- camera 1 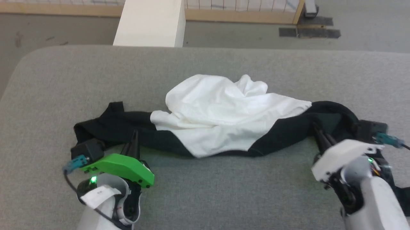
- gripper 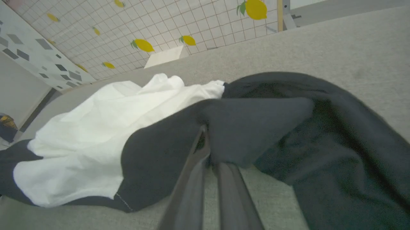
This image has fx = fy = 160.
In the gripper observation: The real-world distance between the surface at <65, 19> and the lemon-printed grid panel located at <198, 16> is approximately 71.7 centimetres.
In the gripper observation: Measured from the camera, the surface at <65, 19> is 79.5 centimetres away.
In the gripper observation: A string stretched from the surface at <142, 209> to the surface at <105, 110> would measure 12.5 centimetres.
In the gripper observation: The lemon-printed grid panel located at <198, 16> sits 70.2 centimetres from the camera.
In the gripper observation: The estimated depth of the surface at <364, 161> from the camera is 11.2 centimetres.
